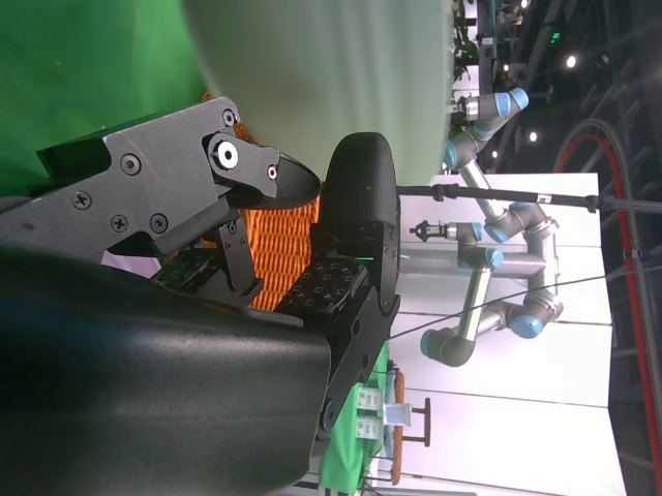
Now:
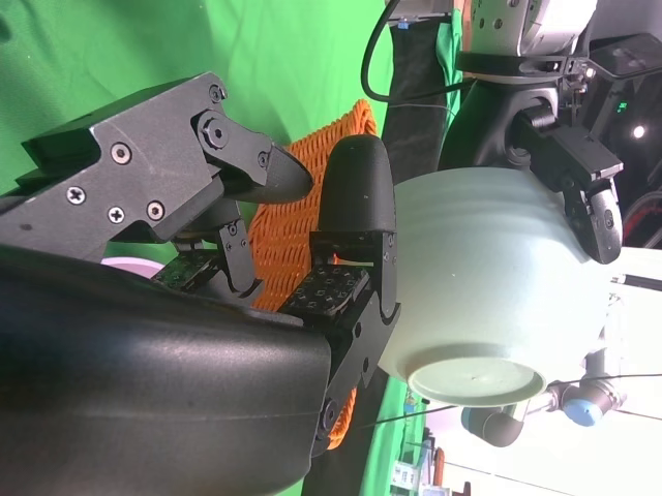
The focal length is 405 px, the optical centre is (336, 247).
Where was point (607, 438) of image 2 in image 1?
[548, 346]
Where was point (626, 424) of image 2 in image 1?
[563, 333]
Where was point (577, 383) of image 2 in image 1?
[521, 302]
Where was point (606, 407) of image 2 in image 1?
[546, 319]
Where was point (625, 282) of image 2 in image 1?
[551, 202]
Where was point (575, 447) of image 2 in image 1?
[522, 358]
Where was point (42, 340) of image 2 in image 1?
on the gripper
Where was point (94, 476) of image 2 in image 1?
on the gripper
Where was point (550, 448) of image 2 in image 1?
[501, 362]
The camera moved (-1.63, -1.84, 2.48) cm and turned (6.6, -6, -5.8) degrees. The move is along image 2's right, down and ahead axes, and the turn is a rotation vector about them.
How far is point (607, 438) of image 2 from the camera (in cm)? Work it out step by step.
Same point in image 1: (548, 346)
Lens distortion: small
With the camera's turn undone = (548, 346) rotated by (-6.6, 6, 5.8) degrees = (600, 431)
Disparity in x = 600 - 607 = -7 px, too small to triangulate
Depth by eye ≈ 163.5 cm
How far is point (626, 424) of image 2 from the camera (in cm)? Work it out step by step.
Same point in image 1: (563, 333)
Lens distortion: small
With the camera's turn undone = (563, 333) rotated by (-6.6, 6, 5.8) degrees = (619, 419)
Disparity in x = 619 - 626 = -7 px, too small to triangulate
Depth by eye ≈ 163.3 cm
